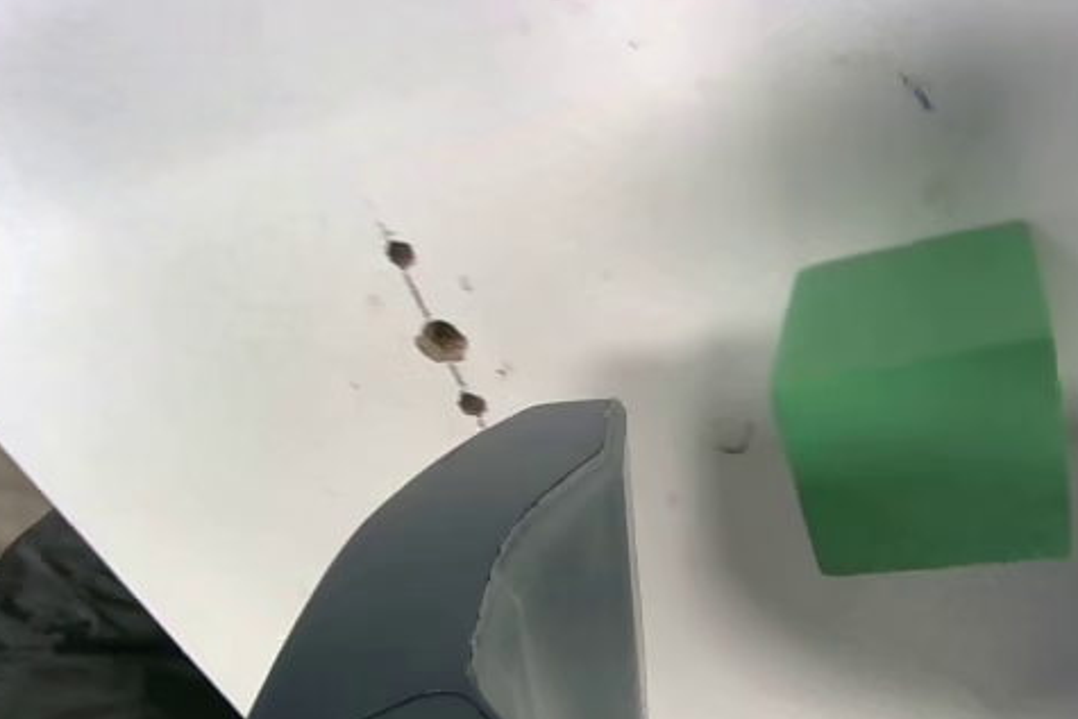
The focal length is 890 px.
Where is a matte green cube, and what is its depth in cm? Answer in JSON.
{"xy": [918, 386], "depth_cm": 12.3}
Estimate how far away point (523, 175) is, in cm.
16.2
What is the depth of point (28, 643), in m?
0.47
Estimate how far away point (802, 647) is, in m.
0.22
